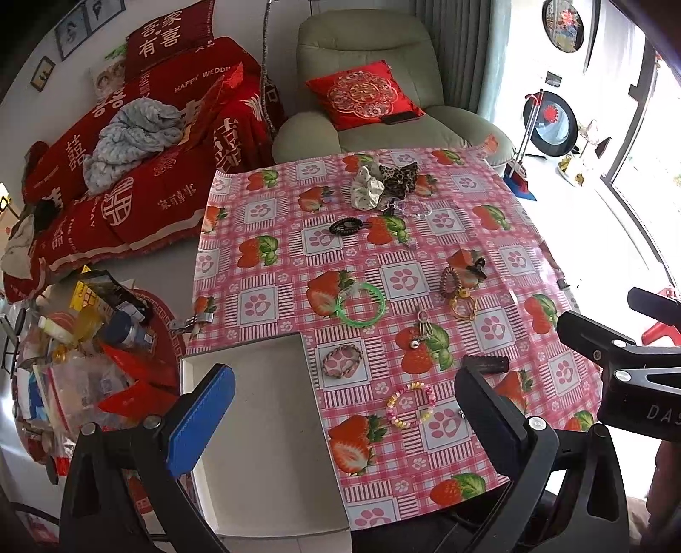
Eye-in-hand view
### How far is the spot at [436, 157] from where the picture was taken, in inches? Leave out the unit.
24.7

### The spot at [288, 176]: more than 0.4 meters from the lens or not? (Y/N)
Y.

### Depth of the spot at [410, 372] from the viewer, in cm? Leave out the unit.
36.3

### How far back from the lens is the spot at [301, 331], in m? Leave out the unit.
0.408

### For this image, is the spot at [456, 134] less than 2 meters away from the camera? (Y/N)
Y.

